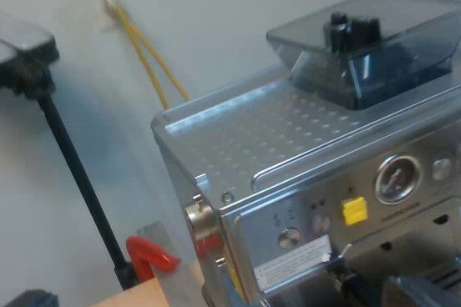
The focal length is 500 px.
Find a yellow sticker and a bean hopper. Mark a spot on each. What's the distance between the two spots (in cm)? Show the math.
Yellow sticker: at (355, 210), depth: about 41.6 cm
Bean hopper: at (375, 52), depth: about 46.1 cm
Gap across the image: about 14.6 cm
Depth gap = 46.1 - 41.6 = 4.5 cm
Distance = sqrt(gap across the image^2 + depth gap^2) = sqrt(14.6^2 + 4.5^2) = 15.3 cm
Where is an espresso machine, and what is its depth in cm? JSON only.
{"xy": [299, 144], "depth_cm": 43.6}
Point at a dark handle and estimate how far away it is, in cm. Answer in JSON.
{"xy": [353, 288], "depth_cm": 45.9}
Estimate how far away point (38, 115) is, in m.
1.155
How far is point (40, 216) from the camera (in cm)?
126.8
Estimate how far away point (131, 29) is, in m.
1.107
